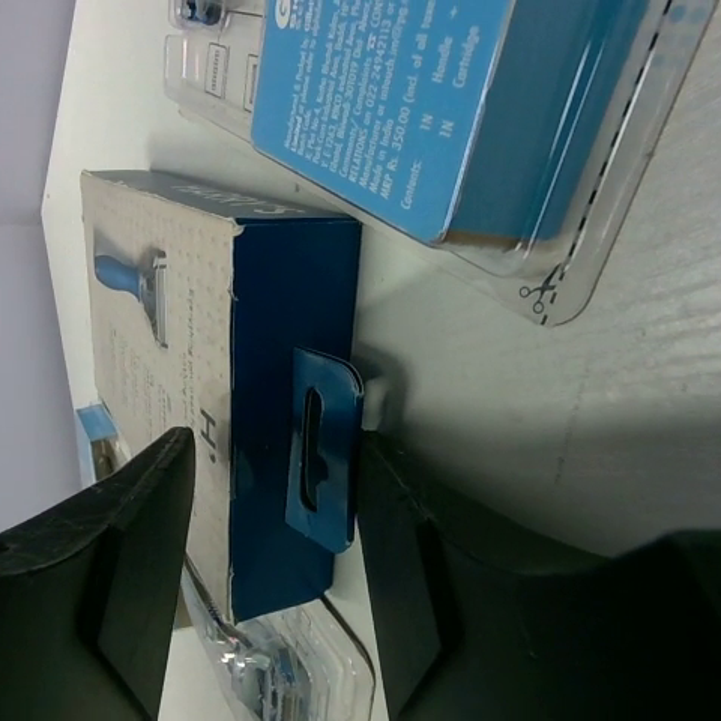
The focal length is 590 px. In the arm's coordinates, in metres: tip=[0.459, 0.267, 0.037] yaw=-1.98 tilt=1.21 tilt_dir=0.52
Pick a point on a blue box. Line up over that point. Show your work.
Blue box: pixel (446, 116)
Spot straight below the gripper: (263, 433)
Error right in the image ≈ 0.055 m
Error up in the image ≈ 0.069 m
Image right, in the arm's axes = (cos(yaw), sin(yaw)) = (cos(-1.98), sin(-1.98)) = (-0.398, -0.917)
Image up, in the arm's axes = (-sin(yaw), cos(yaw)) = (0.917, -0.398)
Move = error right × image right + error up × image up = 0.055 × (-0.398, -0.917) + 0.069 × (0.917, -0.398) = (0.041, -0.078) m
Goal = tip + move = (0.459, 0.267) + (0.041, -0.078) = (0.500, 0.189) m
Distance to move = √(0.041² + (-0.078)²) = 0.088 m
Lined up before moving (within 0.02 m)? 0.088 ≥ 0.02, so no
